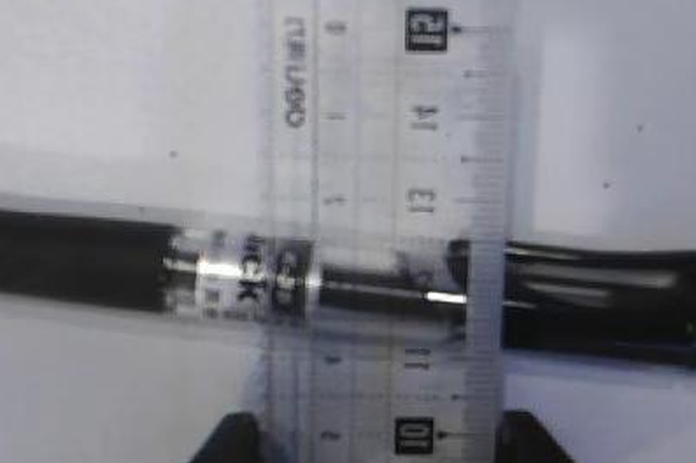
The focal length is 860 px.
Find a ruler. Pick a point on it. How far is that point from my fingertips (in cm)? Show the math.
Where the fingertips would meet: pixel (371, 439), depth ~ 12.1 cm
Ruler: pixel (386, 72), depth ~ 10.4 cm
Forward = object depth - fingertip depth = 10.4 - 12.1 = -1.7 cm
Right of the fingertips ~ 0.2 cm
Down from the fingertips ~ -4.8 cm
Distance = sqrt(forward**2 + right**2 + down**2) = sqrt((-1.7)**2 + 0.2**2 + (-4.8)**2) = 5.1 cm
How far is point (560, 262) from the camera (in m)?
0.111
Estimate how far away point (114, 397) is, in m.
0.120
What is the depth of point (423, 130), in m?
0.105
